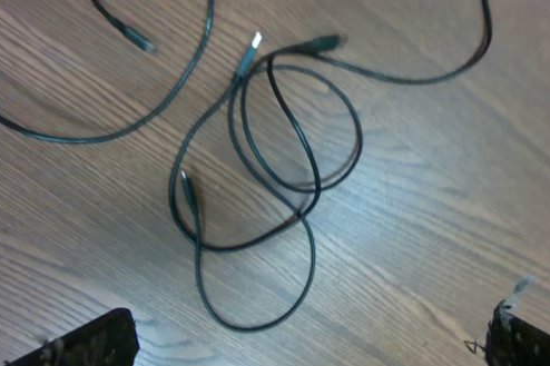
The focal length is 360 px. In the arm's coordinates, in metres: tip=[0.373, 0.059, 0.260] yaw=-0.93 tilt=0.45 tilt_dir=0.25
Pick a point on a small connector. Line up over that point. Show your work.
Small connector: at (249, 56)
Spot straight below the gripper: (265, 223)
Gap right in the image: about -0.015 m
Gap up in the image: about 0.157 m
Image right, in the arm's axes = (cos(yaw), sin(yaw)) = (cos(-0.93), sin(-0.93)) = (0.598, -0.802)
Image up, in the arm's axes = (-sin(yaw), cos(yaw)) = (0.802, 0.598)
Move = gap right * image right + gap up * image up = -0.015 * (0.598, -0.802) + 0.157 * (0.802, 0.598) = (0.117, 0.106) m
Goal = tip + move = (0.373, 0.059) + (0.117, 0.106) = (0.490, 0.165) m
Distance to move = sqrt(0.117^2 + 0.106^2) = 0.158 m
Already lined up (within 0.02 m)? 0.158 >= 0.02, so no
